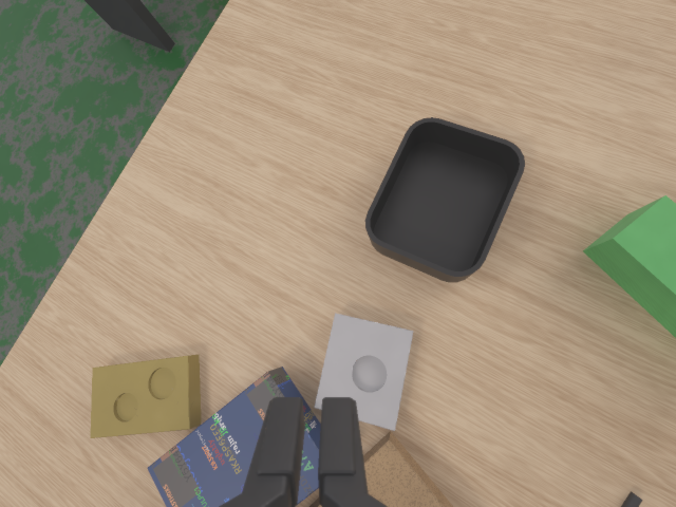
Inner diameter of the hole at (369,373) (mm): 26
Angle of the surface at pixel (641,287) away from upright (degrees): 0
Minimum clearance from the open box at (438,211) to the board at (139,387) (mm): 176
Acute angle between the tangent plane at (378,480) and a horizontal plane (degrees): 0
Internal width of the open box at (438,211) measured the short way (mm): 83
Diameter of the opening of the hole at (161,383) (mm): 25
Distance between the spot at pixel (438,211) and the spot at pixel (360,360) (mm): 134
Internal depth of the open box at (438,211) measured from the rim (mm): 30
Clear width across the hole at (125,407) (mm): 23
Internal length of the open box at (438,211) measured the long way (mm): 102
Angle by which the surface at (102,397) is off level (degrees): 0
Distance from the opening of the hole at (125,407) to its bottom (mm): 4
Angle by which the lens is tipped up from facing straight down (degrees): 16
